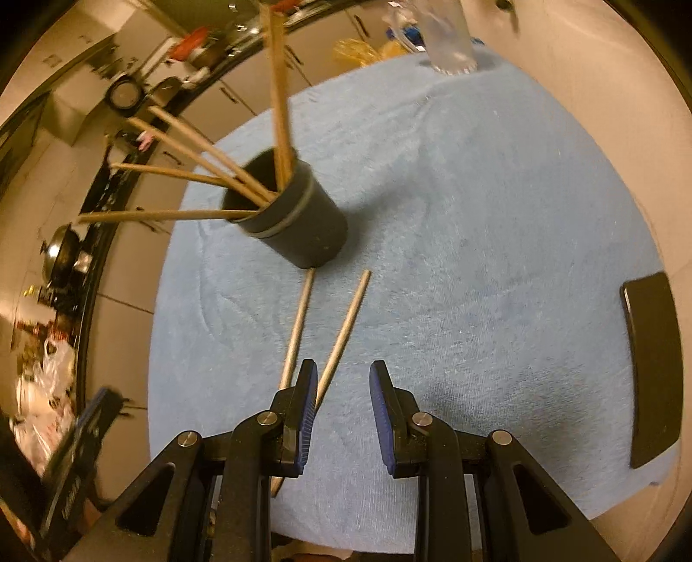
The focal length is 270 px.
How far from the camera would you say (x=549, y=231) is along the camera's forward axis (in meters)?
0.172

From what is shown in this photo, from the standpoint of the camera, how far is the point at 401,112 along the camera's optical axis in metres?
0.286

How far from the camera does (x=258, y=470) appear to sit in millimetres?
57

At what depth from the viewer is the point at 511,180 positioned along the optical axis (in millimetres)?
199

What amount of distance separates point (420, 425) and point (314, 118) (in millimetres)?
444

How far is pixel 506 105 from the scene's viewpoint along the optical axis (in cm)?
22.0

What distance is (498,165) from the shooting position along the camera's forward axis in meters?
0.209

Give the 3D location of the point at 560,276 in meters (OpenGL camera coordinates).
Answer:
(0.178, 0.018, -0.160)

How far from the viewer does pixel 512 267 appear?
0.182 meters

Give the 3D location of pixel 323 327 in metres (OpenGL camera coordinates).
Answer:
(-0.015, -0.026, -0.239)

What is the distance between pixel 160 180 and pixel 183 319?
1.082 metres

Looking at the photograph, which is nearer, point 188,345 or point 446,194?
point 446,194

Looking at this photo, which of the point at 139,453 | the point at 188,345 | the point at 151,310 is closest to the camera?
the point at 188,345

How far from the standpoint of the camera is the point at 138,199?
85.2cm

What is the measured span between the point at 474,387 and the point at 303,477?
16.5 cm

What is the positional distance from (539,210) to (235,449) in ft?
0.884

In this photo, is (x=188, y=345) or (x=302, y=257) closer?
(x=302, y=257)
